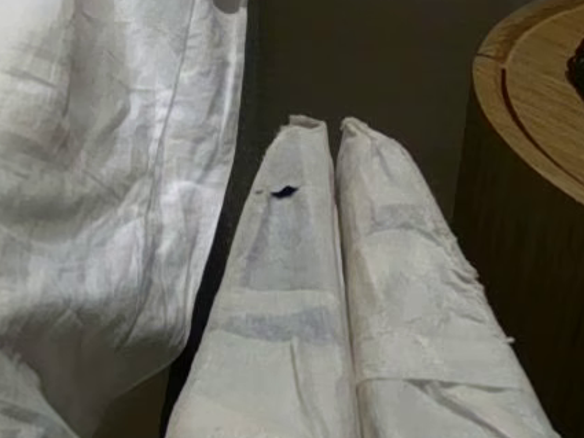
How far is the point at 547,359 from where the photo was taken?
1.486 feet

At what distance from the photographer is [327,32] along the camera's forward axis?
0.80 meters

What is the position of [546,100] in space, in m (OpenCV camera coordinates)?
(0.141, -0.065, 0.501)

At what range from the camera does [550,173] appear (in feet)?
1.40

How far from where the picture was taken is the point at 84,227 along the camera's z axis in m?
0.37

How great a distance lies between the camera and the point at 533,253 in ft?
1.46

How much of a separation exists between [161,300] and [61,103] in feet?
0.31

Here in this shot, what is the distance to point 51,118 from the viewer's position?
360mm

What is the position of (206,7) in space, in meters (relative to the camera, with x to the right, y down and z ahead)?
(-0.044, -0.110, 0.464)

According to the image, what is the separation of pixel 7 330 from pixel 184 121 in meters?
0.18

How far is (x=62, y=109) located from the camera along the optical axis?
368mm

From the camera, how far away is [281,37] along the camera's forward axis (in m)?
0.80

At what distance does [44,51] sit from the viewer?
14.47 inches

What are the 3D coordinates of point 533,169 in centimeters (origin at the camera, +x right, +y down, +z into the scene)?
(11.5, -2.3, 43.0)
